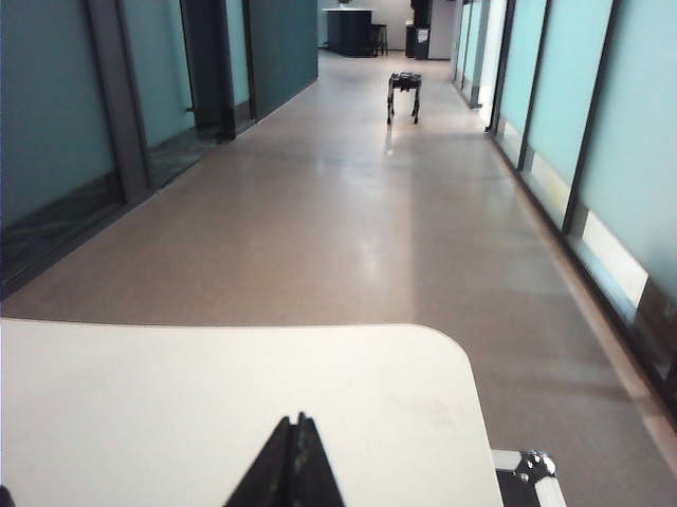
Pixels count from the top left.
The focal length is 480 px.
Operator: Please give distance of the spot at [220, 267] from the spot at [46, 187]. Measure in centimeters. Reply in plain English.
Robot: The spot at [220, 267] and the spot at [46, 187] sit about 90.7 cm from each other.
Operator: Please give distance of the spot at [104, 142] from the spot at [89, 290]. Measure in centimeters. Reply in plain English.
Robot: The spot at [104, 142] and the spot at [89, 290] sit about 110.1 cm from each other.
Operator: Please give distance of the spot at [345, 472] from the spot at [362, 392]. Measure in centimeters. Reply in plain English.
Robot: The spot at [345, 472] and the spot at [362, 392] sit about 6.8 cm from each other.
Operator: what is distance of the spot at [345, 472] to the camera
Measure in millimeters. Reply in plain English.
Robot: Looking through the camera, the spot at [345, 472] is about 282 mm away.
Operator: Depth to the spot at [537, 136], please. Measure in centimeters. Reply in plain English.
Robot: Looking through the camera, the spot at [537, 136] is about 285.7 cm away.
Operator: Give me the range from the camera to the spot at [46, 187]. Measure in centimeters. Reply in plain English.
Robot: From where the picture was taken, the spot at [46, 187] is about 222.3 cm away.
